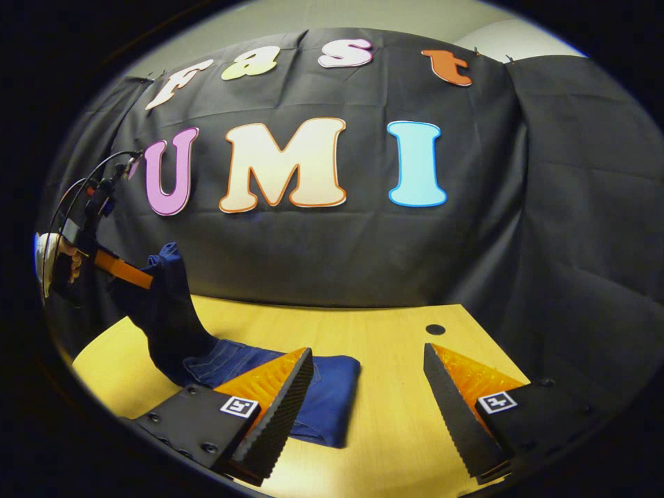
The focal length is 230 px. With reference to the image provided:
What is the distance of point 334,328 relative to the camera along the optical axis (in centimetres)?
54.0

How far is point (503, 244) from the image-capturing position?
561 millimetres

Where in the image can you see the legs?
(170,326)

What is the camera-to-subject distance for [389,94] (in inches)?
19.99

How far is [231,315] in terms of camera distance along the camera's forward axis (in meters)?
0.601

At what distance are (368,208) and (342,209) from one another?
6.6cm

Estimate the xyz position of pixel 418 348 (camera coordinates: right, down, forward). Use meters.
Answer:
(0.187, 0.257, 0.422)

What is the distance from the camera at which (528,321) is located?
0.502m

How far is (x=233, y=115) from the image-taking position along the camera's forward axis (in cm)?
54.2

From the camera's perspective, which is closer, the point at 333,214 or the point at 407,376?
the point at 407,376

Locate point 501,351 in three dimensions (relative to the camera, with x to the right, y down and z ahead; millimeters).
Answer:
(369, 267, 338)

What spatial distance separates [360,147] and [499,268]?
0.612 meters

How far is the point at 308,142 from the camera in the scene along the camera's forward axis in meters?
0.541

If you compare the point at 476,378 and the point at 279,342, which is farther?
the point at 279,342

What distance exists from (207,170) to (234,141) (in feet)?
0.411

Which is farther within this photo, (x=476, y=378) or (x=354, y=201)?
(x=354, y=201)

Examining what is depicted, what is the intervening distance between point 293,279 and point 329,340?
227mm

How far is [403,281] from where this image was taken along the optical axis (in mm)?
604
